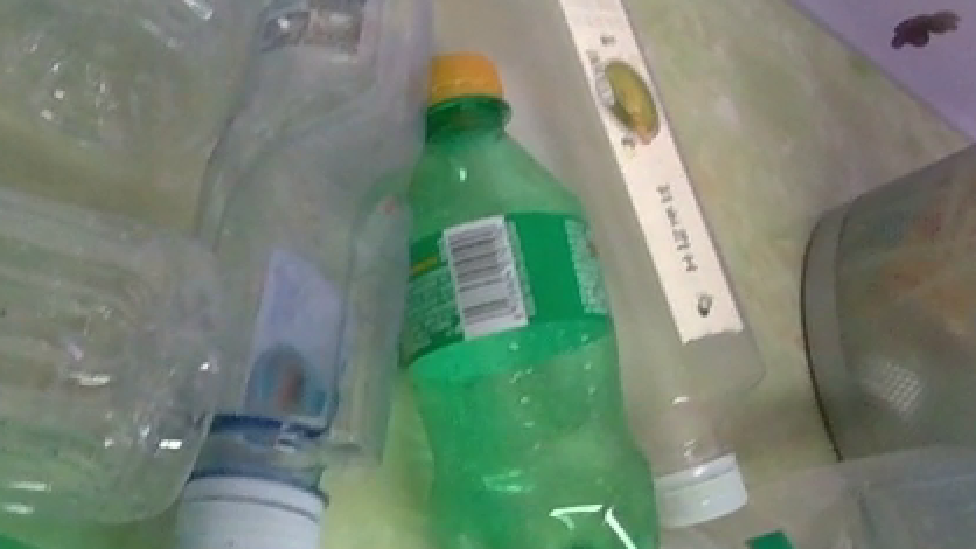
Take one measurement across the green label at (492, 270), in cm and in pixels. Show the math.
Actual size ≈ 3.1 cm
Edge pixels: (482, 221), (506, 331)
Size in the image = √((506 - 482)² + (331 - 221)²) = 113 px
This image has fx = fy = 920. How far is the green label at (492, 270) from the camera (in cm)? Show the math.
Distance from the camera = focal length · actual size / size in the image = 920 · 3.1 / 113 = 25.2 cm
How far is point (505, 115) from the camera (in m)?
0.290
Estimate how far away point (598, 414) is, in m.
0.241
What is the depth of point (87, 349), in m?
0.166
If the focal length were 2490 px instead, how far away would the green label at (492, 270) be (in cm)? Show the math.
Distance from the camera = focal length · actual size / size in the image = 2490 · 3.1 / 113 = 68.3 cm
